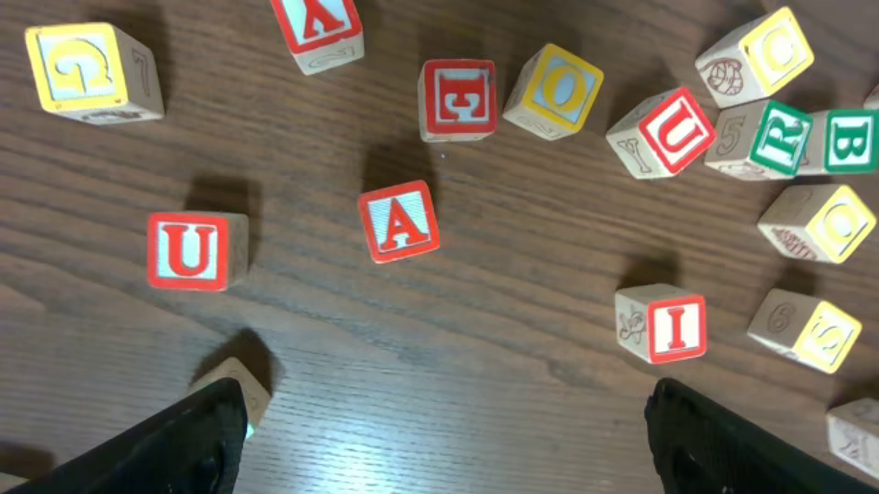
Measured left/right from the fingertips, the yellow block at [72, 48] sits 13.5 cm to the left.
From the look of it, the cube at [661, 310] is 20.7 cm from the camera.
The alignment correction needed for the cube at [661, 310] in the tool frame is 10.2 cm to the right and 4.5 cm down.
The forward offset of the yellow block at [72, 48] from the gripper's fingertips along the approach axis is 10.6 cm.
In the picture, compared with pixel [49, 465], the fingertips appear higher.
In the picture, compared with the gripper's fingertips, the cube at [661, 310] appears higher.
